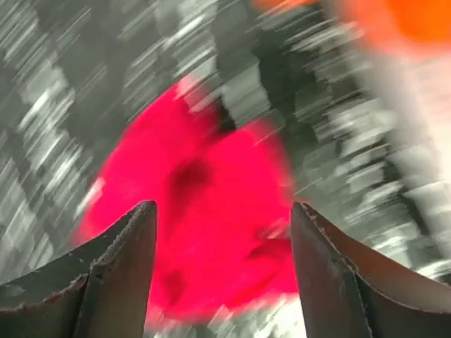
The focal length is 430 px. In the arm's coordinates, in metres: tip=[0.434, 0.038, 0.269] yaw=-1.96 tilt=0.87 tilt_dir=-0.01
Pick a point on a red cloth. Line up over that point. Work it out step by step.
Red cloth: pixel (218, 188)
Where the gripper would land: (343, 156)
Error right in the picture ≈ -0.113 m
Error up in the picture ≈ -0.031 m
Picture right, in the arm's axes = (cos(yaw), sin(yaw)) = (cos(-1.96), sin(-1.96)) = (-0.379, -0.925)
Picture up, in the arm's axes = (-sin(yaw), cos(yaw)) = (0.925, -0.379)
Move = error right × picture right + error up × picture up = -0.113 × (-0.379, -0.925) + (-0.031) × (0.925, -0.379) = (0.014, 0.116) m
New position = tip + move = (0.434, 0.038) + (0.014, 0.116) = (0.448, 0.154) m
Distance to move = √(0.014² + 0.116²) = 0.117 m
Lined up to begin with (within 0.02 m)? 0.117 ≥ 0.02, so no
